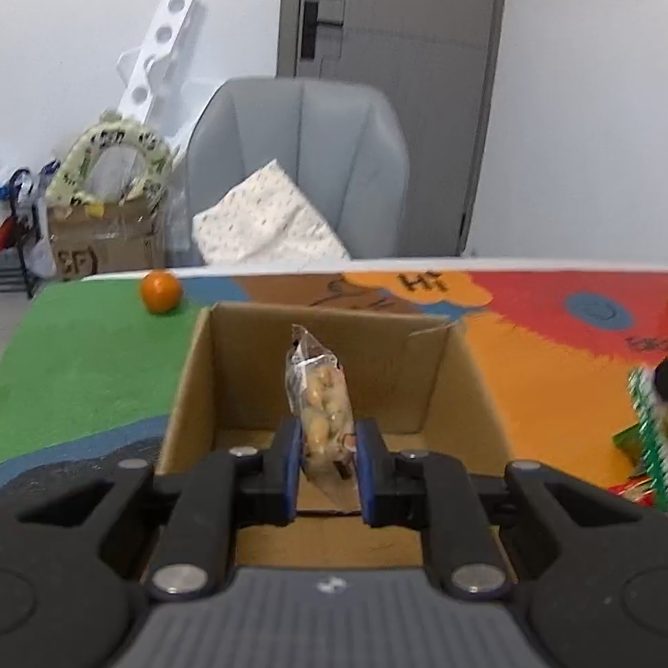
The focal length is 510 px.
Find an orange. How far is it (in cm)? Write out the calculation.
Position in the image: (162, 292)
Edges: (154, 271), (168, 311)
Apparent span = sqrt((168 - 154)^2 + (311 - 271)^2) = 42 px
Actual span: about 4.2 cm
Distance = focal length * actual span / apparent span = 510 * 4.2 / 42 = 51.0 cm
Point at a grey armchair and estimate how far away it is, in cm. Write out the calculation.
Position in the image: (336, 137)
Edges: (189, 142), (407, 180)
Apparent span = sqrt((407 - 189)^2 + (180 - 142)^2) = 221 px
Actual span: about 46.1 cm
Distance = focal length * actual span / apparent span = 510 * 46.1 / 221 = 106.4 cm
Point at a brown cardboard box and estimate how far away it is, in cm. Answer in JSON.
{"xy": [124, 239], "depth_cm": 166.1}
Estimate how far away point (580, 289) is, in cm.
60.7
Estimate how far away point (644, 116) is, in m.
1.09
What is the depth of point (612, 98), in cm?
120.5
